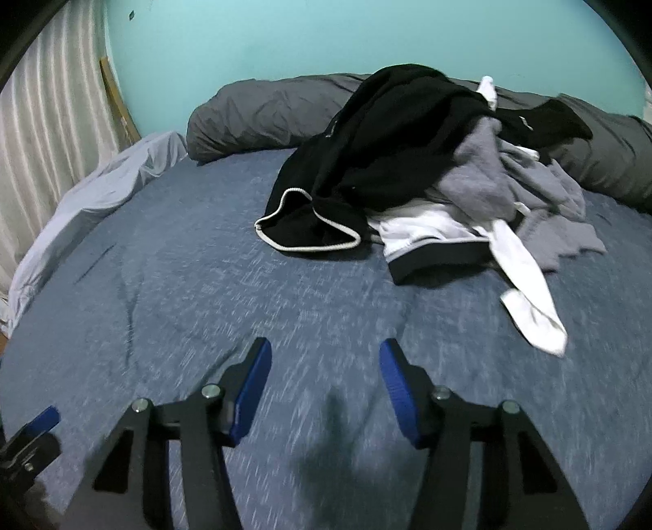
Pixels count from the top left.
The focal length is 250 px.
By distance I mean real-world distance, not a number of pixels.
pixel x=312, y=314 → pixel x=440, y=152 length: 23.0 cm
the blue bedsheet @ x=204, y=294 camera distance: 28.5 cm
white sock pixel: x=526, y=294
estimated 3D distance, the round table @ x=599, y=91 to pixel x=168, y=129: not in view
